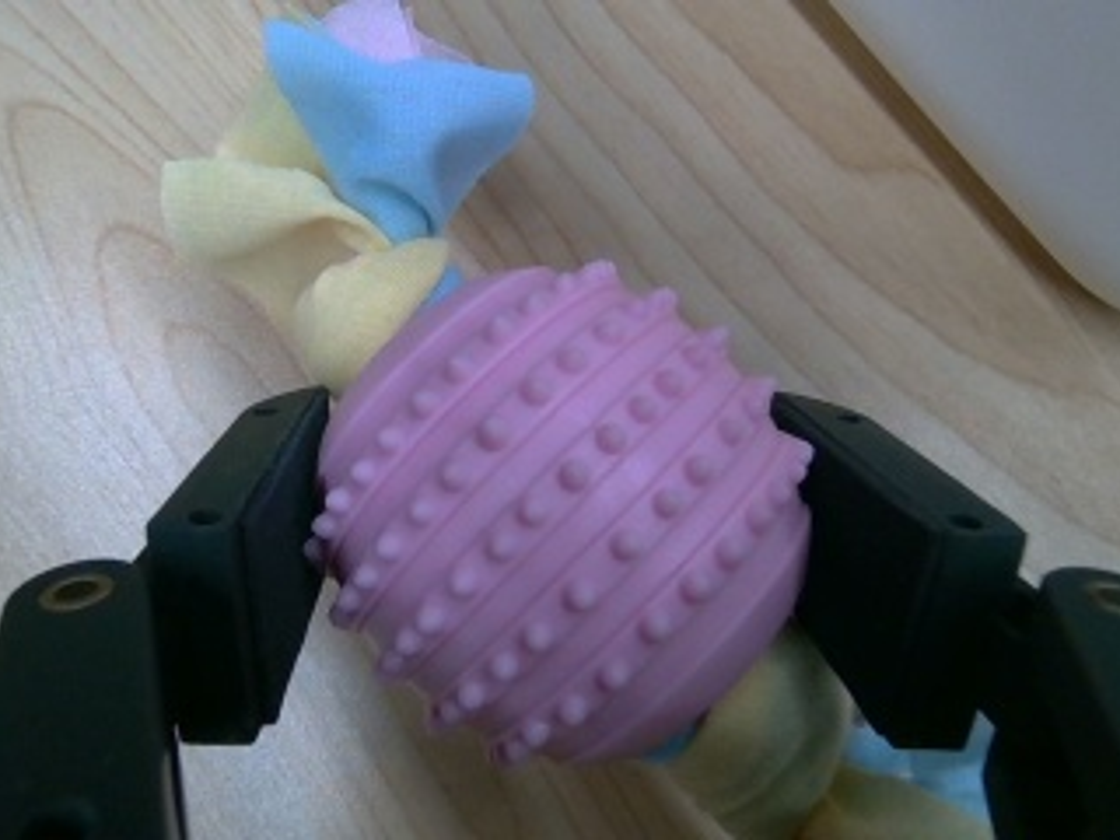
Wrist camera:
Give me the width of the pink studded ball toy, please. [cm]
5
